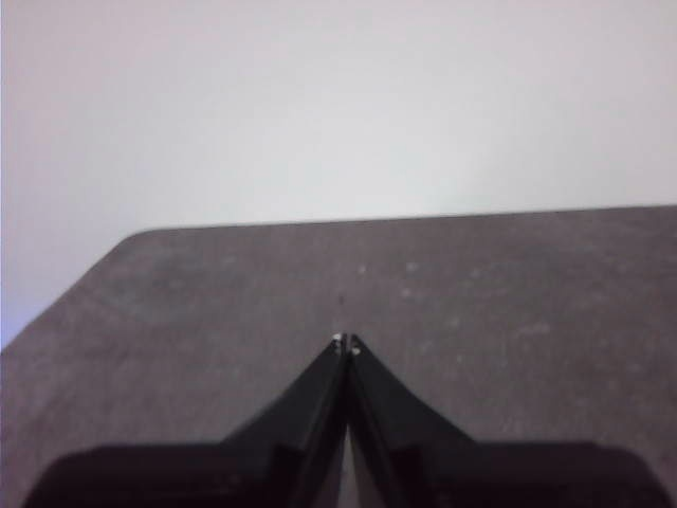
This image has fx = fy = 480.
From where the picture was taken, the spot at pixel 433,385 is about 42 cm away.
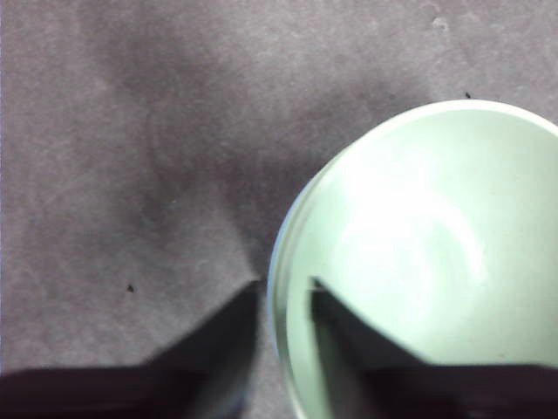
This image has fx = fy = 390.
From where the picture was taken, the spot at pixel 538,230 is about 19 cm away.
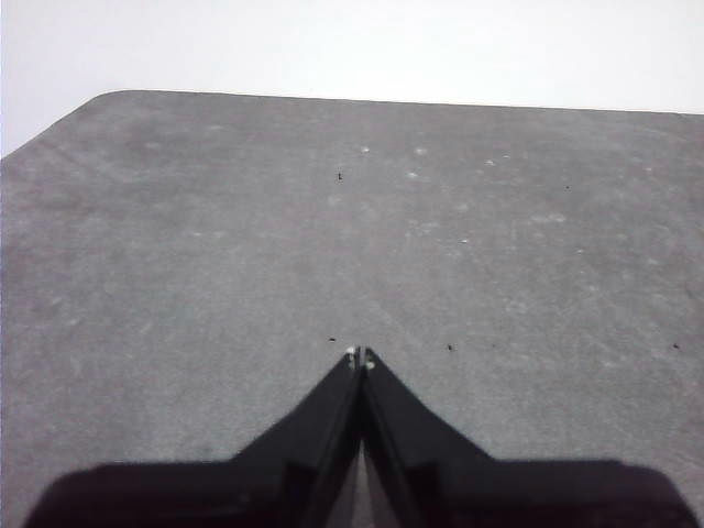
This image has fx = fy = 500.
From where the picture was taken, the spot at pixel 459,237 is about 43 cm away.
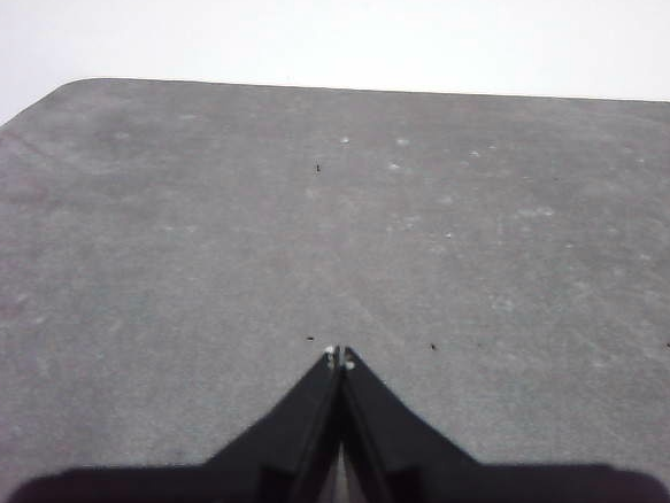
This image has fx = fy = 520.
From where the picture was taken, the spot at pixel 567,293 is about 36 cm away.
